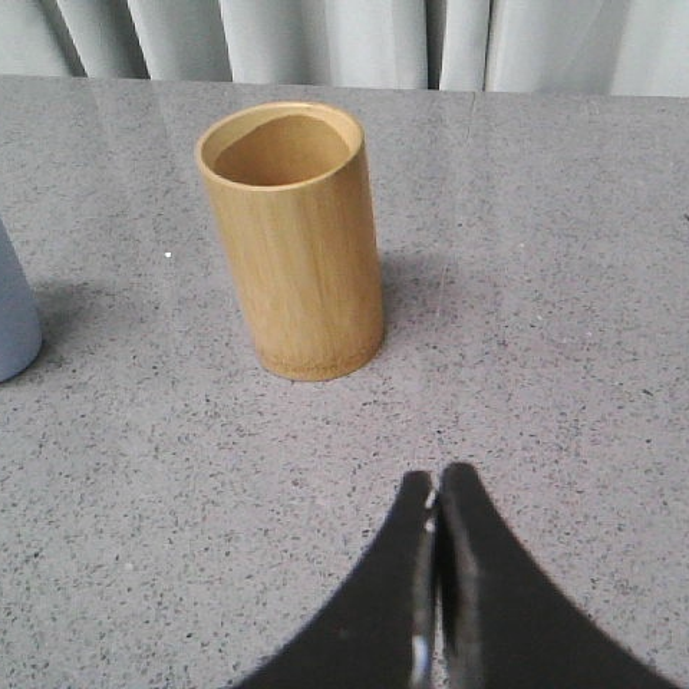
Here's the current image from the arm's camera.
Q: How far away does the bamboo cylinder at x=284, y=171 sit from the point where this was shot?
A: 37.8 cm.
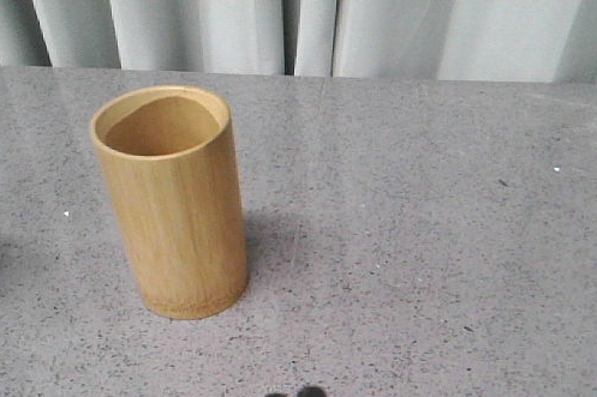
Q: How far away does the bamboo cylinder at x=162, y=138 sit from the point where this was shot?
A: 37.5 cm.
